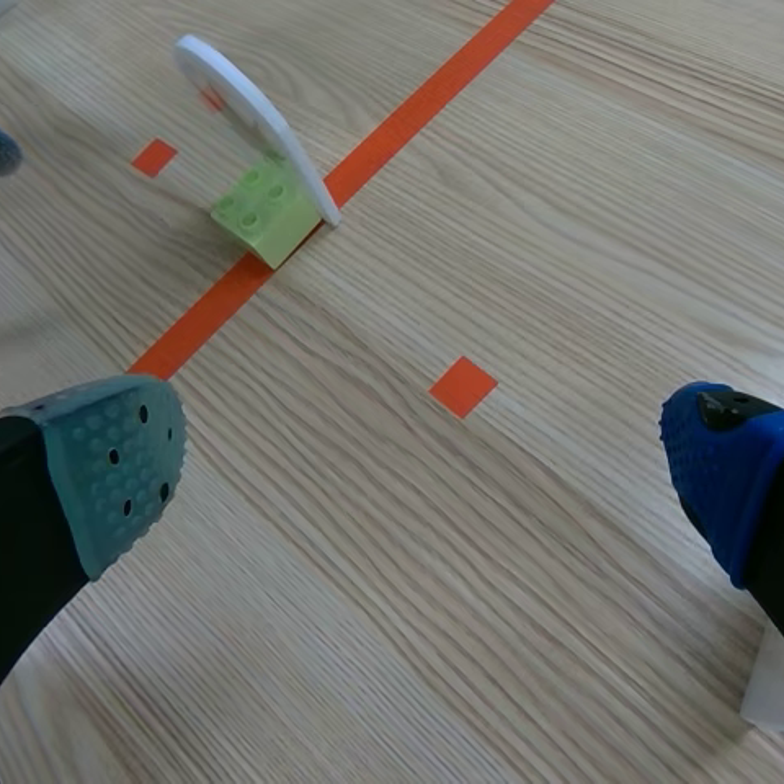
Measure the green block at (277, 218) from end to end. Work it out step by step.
Actual span ≈ 3.6 cm
Edges: (240, 181), (300, 241)
Span in pixels = √((300 − 240)² + (241 − 181)²) = 85 px
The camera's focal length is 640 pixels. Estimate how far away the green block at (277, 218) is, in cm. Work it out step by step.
Depth = focal length × actual span ÷ span in pixels = 640 × 3.6 ÷ 85 = 27.1 cm
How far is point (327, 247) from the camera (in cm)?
28.7
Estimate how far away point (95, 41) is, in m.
0.381
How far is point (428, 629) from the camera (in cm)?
21.4
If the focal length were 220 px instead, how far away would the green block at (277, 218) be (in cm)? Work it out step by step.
Depth = focal length × actual span ÷ span in pixels = 220 × 3.6 ÷ 85 = 9.3 cm
